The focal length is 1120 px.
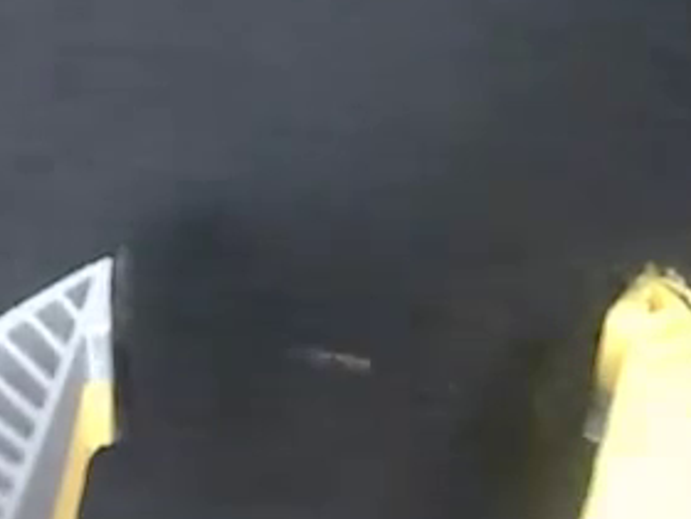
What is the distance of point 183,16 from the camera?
12.6 cm

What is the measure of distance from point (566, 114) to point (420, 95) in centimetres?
1.9

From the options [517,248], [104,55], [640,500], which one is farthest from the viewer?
[517,248]

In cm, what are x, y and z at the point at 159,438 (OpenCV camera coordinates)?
(-2.3, 2.2, 13.8)

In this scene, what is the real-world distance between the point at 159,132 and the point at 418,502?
0.058m

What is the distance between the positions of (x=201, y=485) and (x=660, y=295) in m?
0.058

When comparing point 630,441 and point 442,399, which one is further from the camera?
point 442,399

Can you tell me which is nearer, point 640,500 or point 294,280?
point 640,500

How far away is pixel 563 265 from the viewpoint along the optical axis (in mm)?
147

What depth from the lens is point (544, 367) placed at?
149mm

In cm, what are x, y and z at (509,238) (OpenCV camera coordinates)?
(2.0, -0.3, 14.4)

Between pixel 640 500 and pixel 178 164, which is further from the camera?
pixel 178 164

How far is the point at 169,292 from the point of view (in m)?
0.133

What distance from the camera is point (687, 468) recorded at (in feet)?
0.342

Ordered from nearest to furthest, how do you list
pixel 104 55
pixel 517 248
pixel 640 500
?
1. pixel 640 500
2. pixel 104 55
3. pixel 517 248

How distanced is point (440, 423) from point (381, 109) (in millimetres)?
40

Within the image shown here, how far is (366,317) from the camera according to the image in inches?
5.51

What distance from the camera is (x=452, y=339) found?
14.4 centimetres

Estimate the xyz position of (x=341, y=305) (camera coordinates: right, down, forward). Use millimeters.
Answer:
(-1, 5, 138)

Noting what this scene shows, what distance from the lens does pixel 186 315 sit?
0.134 m

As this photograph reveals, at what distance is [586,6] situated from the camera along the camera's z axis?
5.52 inches

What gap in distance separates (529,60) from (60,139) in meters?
0.058
